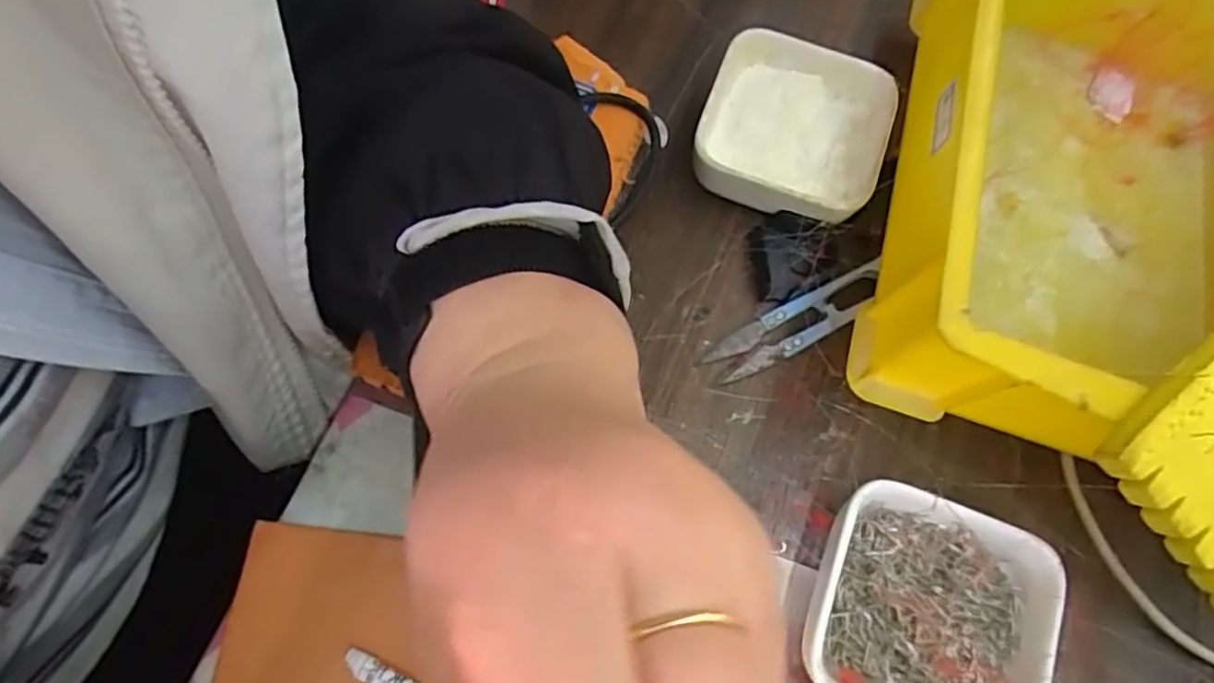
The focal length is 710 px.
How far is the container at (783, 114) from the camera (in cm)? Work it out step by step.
Edge pixels: (705, 101), (883, 161)
Physical size ≈ 8.8 cm
Apparent size = √((883 − 705)² + (161 − 101)²) = 188 px
Distance = focal length × physical size / apparent size = 710 × 8.8 / 188 = 33.2 cm
